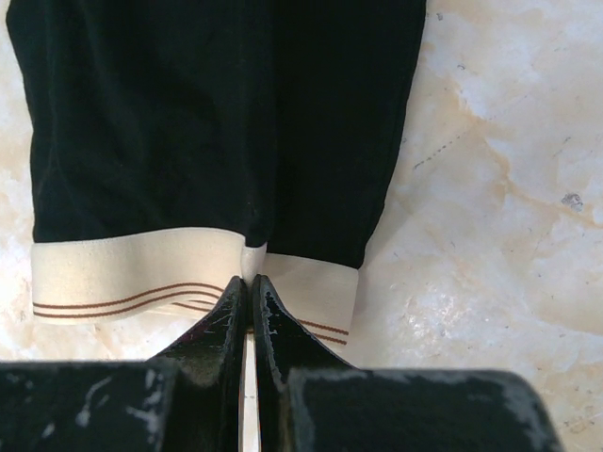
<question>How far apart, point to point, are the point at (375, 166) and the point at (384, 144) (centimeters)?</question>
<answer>Just about 1.0 cm.</answer>
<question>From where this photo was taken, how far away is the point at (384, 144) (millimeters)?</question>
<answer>Around 171 mm.</answer>
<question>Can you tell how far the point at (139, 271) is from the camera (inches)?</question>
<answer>Approximately 6.8 in.</answer>
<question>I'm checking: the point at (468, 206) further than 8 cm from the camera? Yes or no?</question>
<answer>yes</answer>
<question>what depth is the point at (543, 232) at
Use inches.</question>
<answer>I'd estimate 6.6 in.</answer>
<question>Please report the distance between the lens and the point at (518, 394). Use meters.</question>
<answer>Depth: 0.035 m.</answer>
